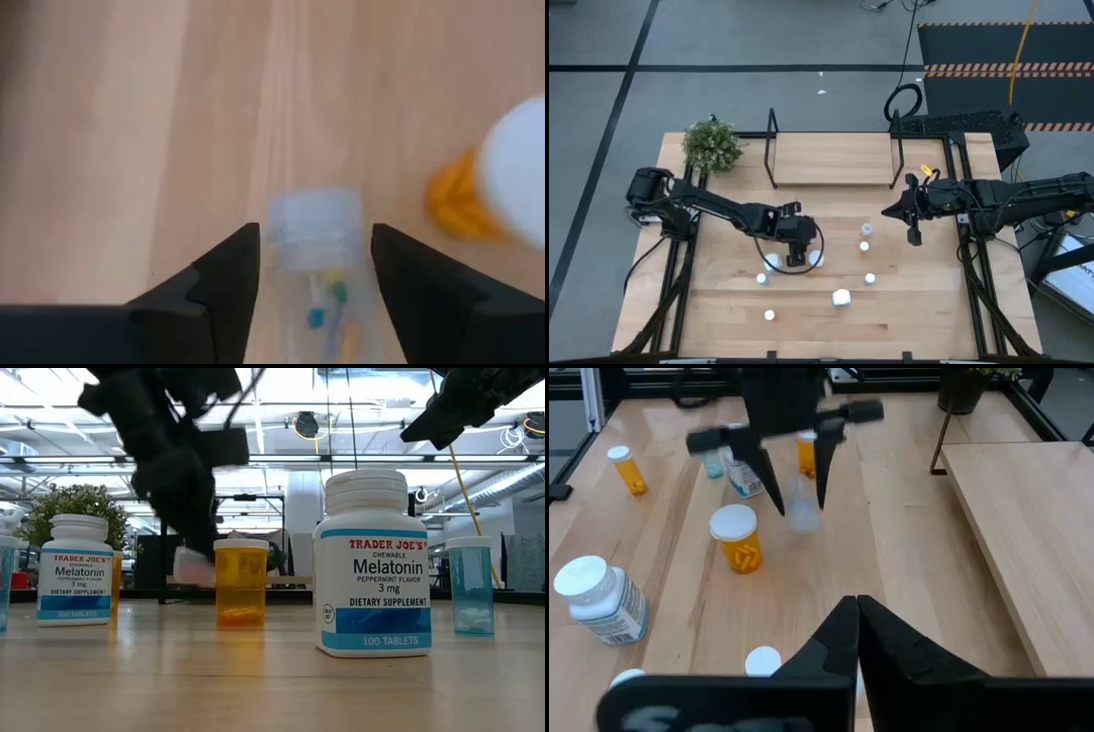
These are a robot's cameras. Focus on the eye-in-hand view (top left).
> Robot, how far forward along the gripper's pointing direction is the cap at (312, 214) from your fingertips? Round it.
4 centimetres or so.
> how much to move the arm left or right and up or down so it lines up with the orange bottle at (524, 182)
Round it.
I'd say 5 centimetres right and 3 centimetres up.
